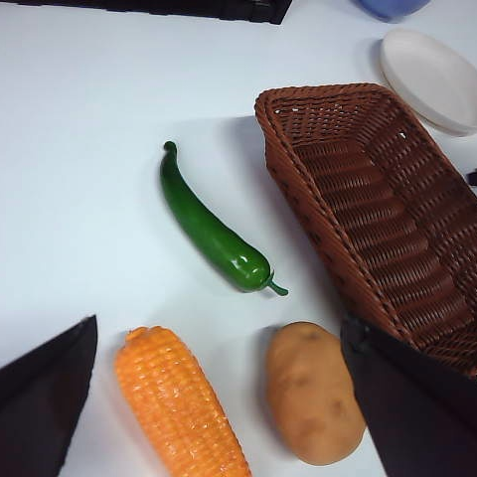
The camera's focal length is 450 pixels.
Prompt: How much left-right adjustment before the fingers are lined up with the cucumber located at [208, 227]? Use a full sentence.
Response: Lining my fingers up with the cucumber located at [208, 227] takes a sideways move of 0.4 in left.

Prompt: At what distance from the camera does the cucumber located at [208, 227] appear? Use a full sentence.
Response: The cucumber located at [208, 227] is at a depth of 14.2 in.

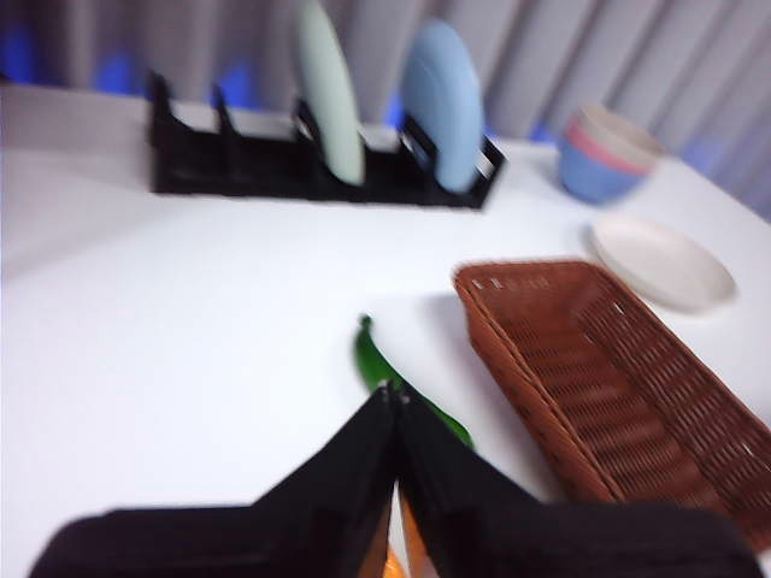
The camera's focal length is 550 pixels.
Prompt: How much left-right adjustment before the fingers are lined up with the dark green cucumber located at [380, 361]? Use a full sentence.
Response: Lining my fingers up with the dark green cucumber located at [380, 361] takes a sideways move of 0.4 in left.

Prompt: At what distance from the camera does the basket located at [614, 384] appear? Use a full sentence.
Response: The basket located at [614, 384] is at a depth of 19.6 in.

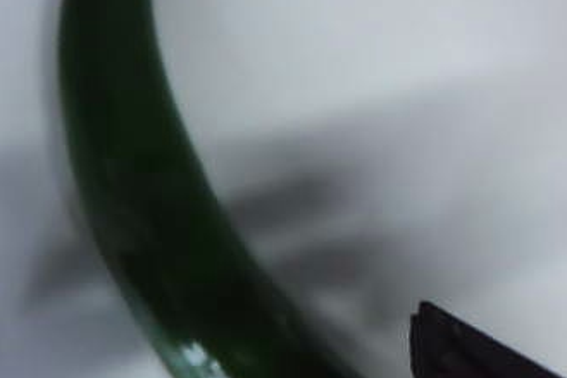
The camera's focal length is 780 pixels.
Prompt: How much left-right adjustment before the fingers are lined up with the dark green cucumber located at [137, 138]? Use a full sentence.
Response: Lining my fingers up with the dark green cucumber located at [137, 138] takes a sideways move of 0.4 in left.

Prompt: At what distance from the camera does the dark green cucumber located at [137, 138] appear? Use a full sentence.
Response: The dark green cucumber located at [137, 138] is at a depth of 5.2 in.

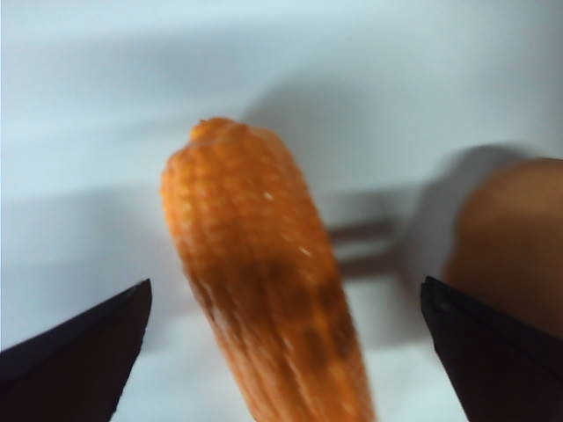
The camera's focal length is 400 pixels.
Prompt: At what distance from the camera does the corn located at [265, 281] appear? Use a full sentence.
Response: The corn located at [265, 281] is at a depth of 4.3 in.

